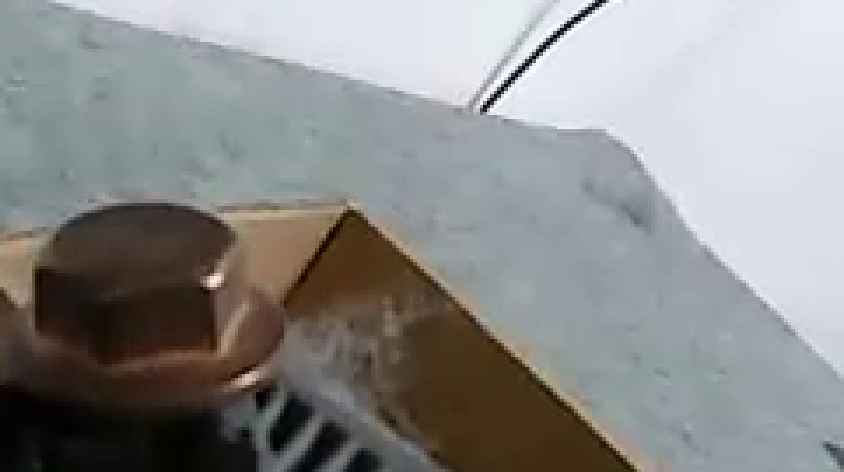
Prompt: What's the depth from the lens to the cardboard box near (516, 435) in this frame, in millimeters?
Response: 422 mm.

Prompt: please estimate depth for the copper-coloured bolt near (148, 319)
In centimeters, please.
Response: 11.6 cm.

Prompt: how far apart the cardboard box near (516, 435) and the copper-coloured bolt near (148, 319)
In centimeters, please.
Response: 32.5 cm.

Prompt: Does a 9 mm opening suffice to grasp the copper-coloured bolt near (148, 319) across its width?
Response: Nope.

